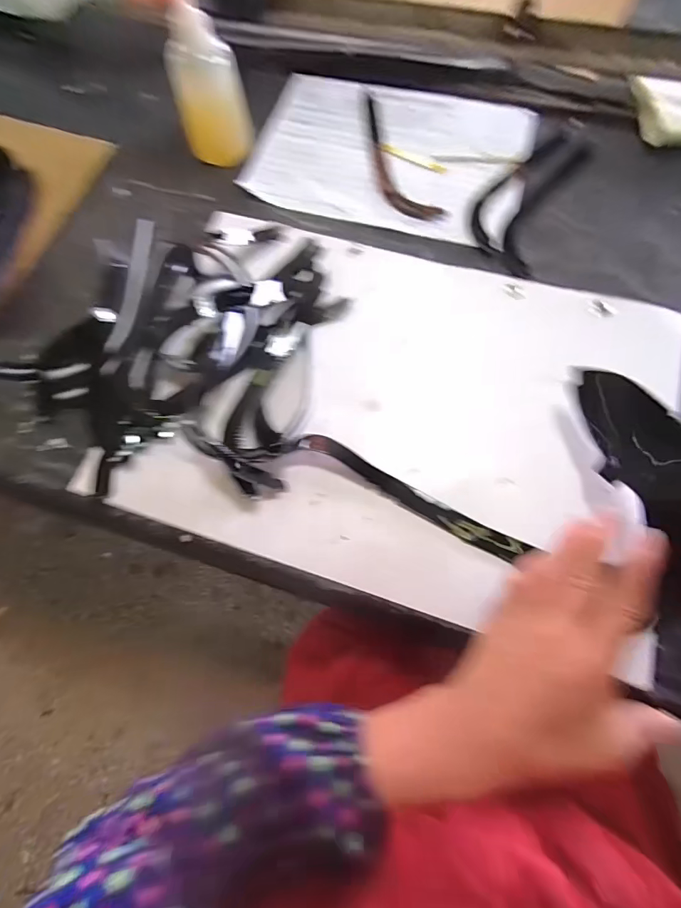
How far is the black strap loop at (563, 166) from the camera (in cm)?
44.2
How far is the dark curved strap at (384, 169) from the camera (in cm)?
47.1
